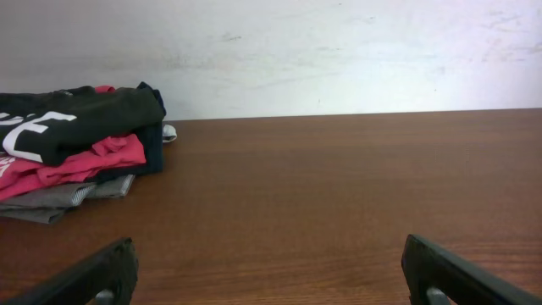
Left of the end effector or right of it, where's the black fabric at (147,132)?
The lateral correction needed for the black fabric at (147,132) is to the left.
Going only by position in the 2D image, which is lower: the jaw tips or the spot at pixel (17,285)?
In the 2D image, the spot at pixel (17,285) appears lower than the jaw tips.
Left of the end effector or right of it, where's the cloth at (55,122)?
The lateral correction needed for the cloth at (55,122) is to the left.
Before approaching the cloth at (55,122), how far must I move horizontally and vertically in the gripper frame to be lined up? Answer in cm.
To center the cloth at (55,122) on the tool axis, the gripper moves 27cm to the left and 4cm down.
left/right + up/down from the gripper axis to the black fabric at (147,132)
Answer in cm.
The alignment correction needed for the black fabric at (147,132) in the tool frame is 20cm to the left and 9cm down.
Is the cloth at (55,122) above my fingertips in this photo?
Yes.
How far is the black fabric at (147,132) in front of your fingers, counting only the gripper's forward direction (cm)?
Along the gripper's pointing direction, the black fabric at (147,132) lies ahead of the fingertips by 34cm.
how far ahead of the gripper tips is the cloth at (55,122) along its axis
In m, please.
Ignoring sideways offset, the cloth at (55,122) is ahead of the fingertips along the gripper's axis by 0.25m.
